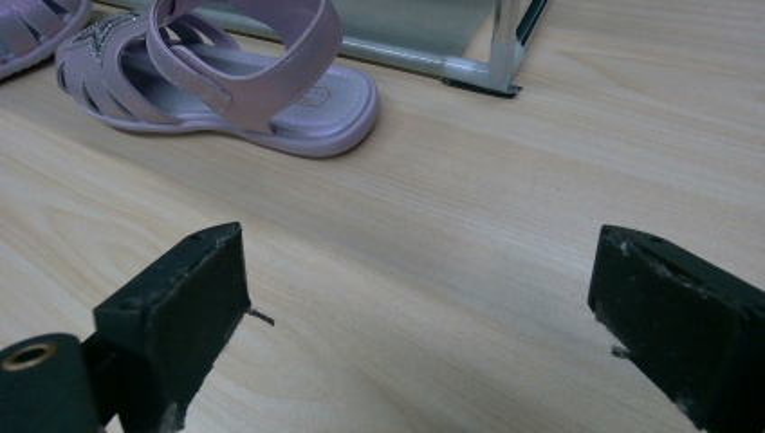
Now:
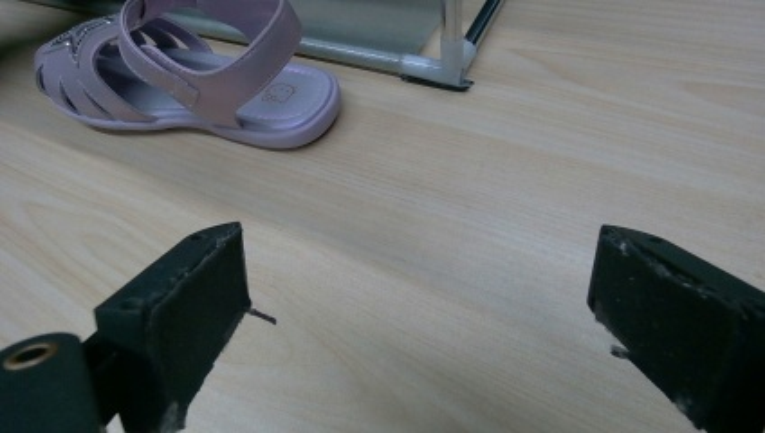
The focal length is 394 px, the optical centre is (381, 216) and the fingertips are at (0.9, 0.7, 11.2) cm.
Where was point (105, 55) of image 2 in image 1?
[129, 51]
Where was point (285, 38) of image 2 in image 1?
[326, 41]
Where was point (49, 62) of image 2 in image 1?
[71, 59]
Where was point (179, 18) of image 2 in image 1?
[205, 12]
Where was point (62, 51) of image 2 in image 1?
[85, 48]
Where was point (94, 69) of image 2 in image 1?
[119, 68]
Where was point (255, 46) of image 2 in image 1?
[295, 49]
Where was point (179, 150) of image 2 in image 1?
[206, 155]
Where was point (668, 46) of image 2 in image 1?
[737, 50]
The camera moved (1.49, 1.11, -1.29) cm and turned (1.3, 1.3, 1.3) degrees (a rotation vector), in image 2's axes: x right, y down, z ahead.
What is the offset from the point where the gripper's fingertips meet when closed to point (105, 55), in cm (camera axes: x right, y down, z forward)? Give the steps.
Match in image 1: (129, 51)
Lens distortion: small, but the shift is too small to rely on once the turn is undone
Depth by eye ≈ 22.5 cm
Right of the camera ≈ -16.0 cm
Down from the camera ≈ -9.3 cm
Offset = (right, down, depth) − fingertips = (-16.0, -9.3, 22.5) − (0.9, 0.7, 11.2) = (-16.9, -10.0, 11.3) cm
Would closing now pinch that exact spot? no
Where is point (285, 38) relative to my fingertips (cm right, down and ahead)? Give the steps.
Match in image 1: (326, 41)
Lens distortion: small
With the camera's turn undone = (326, 41) rotated by (-1.3, -1.3, -1.3) degrees = (314, 52)
Parallax in x = 314 − 285 = 29 px
Pixels from centre = 314 − 381 = -67 px
Depth = (focal length × move right − pixels from centre × move ahead) ÷ parallax = (394 × 1.49 − (-67) × (-1.29)) ÷ 29 = (587.06 − 86.43) ÷ 29 = 500.63 ÷ 29 = 17.3 cm
Right of the camera = (x − centre x) × depth ÷ focal length = (285 − 381) × 17.3 ÷ 394 = -4.2 cm
Down from the camera = (y − centre y) × depth ÷ focal length = (38 − 216) × 17.3 ÷ 394 = -7.8 cm
Offset = (right, down, depth) − fingertips = (-4.2, -7.8, 17.3) − (0.9, 0.7, 11.2) = (-5.1, -8.5, 6.1) cm
Would closing now pinch that exact spot? no
